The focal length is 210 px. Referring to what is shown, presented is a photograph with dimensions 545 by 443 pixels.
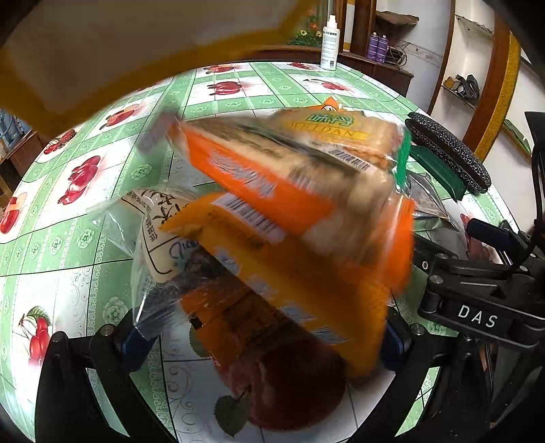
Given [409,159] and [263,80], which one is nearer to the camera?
[409,159]

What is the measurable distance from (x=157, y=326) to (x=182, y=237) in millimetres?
44

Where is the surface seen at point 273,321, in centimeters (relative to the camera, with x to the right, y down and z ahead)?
(0.6, 4.9, 9.8)

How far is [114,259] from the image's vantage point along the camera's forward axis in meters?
0.12

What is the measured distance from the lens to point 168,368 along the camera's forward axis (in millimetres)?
85

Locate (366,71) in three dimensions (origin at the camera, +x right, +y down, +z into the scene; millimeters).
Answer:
(659, -969, 950)

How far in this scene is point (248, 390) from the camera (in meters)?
0.08

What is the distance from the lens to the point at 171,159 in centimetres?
18.6

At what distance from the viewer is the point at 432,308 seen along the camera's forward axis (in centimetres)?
6.6

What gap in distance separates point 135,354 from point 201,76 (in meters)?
0.52

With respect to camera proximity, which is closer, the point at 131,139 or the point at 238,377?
the point at 238,377

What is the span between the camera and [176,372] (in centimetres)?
8.3

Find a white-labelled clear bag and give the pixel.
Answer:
(160,235)

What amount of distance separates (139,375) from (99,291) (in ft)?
0.21

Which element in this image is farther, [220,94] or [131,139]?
[220,94]

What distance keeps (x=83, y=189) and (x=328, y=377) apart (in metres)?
0.27

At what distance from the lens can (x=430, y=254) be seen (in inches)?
3.57

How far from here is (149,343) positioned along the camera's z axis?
74 millimetres
